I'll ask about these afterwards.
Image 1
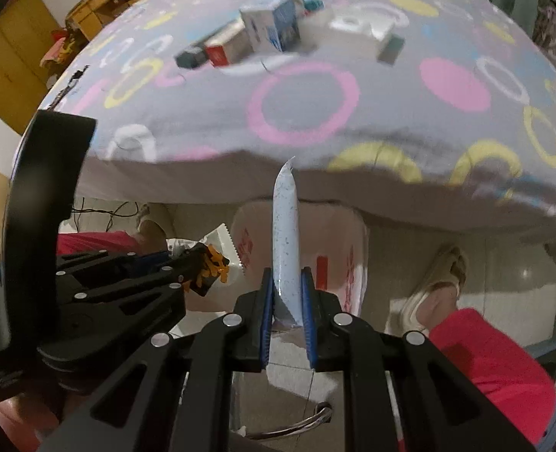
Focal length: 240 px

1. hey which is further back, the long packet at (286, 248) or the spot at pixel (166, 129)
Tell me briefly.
The spot at pixel (166, 129), I'd say.
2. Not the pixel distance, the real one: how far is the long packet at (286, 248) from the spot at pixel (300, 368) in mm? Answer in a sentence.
It comes to 530 mm.
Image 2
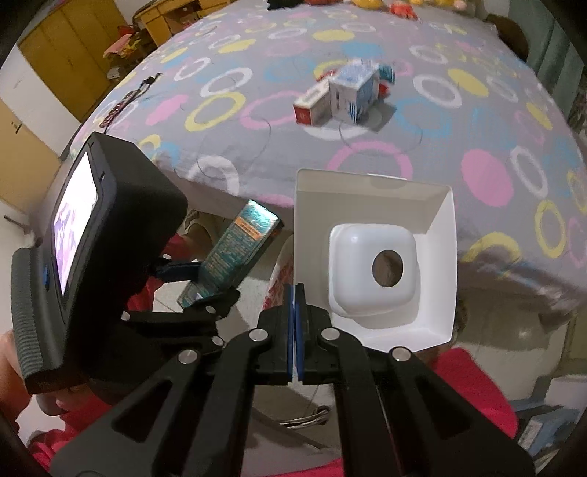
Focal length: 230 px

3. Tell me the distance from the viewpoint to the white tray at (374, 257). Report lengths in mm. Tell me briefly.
Around 135 mm.
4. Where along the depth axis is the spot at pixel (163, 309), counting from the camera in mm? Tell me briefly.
Maybe 702 mm.
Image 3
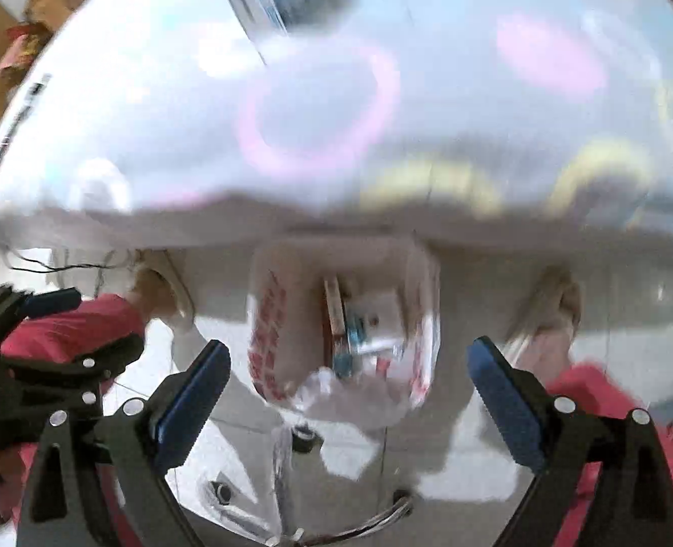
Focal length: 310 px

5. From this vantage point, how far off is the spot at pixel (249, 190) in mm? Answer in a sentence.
The depth is 178 mm.
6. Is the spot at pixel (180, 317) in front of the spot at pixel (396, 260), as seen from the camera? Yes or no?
No
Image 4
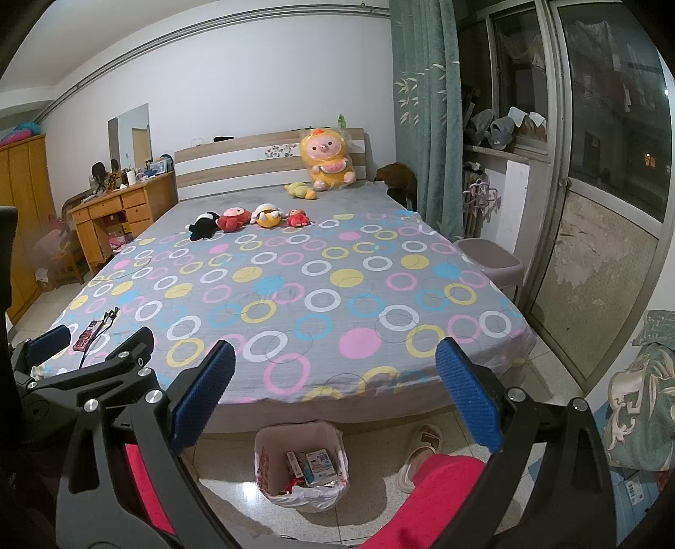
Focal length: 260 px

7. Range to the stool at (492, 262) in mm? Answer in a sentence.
The camera is 908 mm from the stool at (492, 262).
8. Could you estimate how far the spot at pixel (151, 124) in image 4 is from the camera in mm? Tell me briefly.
About 1749 mm from the camera.
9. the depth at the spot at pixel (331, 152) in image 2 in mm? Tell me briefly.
260 mm.
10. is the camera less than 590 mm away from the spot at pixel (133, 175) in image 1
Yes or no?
Yes
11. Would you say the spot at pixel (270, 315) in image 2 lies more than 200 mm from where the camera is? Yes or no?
No
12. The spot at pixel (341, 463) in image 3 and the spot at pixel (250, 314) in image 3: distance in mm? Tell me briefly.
Looks like 381 mm.
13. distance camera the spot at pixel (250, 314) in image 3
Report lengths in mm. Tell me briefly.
388 mm from the camera.
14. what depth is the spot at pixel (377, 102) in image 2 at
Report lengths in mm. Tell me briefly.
Depth: 287 mm.
